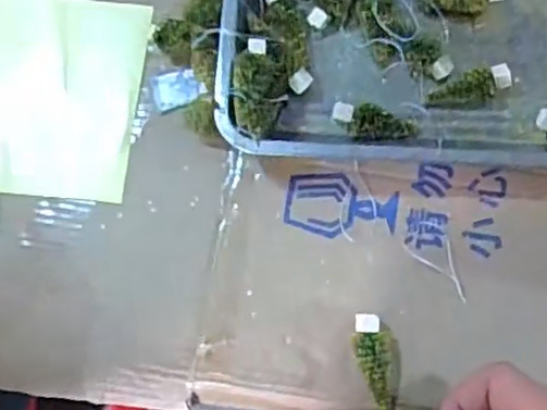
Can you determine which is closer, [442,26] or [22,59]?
[442,26]

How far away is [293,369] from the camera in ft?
2.116

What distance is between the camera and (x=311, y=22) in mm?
671

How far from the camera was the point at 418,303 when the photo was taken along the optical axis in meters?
0.636

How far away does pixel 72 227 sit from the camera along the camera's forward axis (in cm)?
69.5

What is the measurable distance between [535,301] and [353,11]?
0.300 m

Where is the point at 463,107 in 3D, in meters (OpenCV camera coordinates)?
(0.168, -0.087, 0.650)

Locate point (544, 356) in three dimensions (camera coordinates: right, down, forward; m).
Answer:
(0.227, 0.128, 0.613)

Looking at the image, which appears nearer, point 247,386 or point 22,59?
point 247,386

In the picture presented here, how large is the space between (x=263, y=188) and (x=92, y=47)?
0.209 m

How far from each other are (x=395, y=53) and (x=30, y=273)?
37.3cm

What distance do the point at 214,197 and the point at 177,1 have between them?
7.23 inches

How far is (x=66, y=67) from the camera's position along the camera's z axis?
2.379 ft

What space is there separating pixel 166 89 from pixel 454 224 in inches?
11.23

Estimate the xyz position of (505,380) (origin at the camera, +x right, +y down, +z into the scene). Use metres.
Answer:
(0.096, 0.073, 0.306)

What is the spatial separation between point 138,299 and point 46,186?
0.433ft

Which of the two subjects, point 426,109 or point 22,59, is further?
point 22,59

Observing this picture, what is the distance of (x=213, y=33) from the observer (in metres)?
0.647

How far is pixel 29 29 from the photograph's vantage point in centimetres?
73.7

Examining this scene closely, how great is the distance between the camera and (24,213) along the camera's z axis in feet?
2.309

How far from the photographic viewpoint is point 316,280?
65.6 cm
